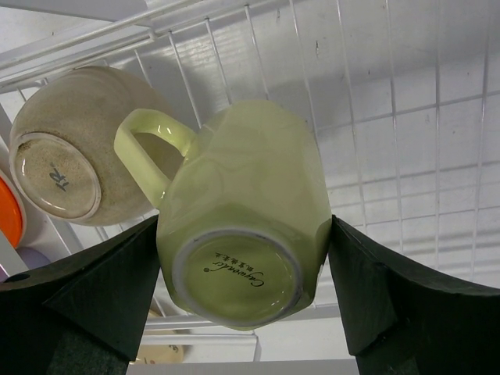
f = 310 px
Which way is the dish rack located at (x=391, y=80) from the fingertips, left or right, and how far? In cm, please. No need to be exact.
right: 11 cm
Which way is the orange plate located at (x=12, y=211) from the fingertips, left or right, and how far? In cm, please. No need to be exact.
left: 26 cm
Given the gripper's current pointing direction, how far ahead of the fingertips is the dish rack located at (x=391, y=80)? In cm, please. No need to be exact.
around 13 cm
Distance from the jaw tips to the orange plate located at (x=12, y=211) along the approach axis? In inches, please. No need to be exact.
around 4 in
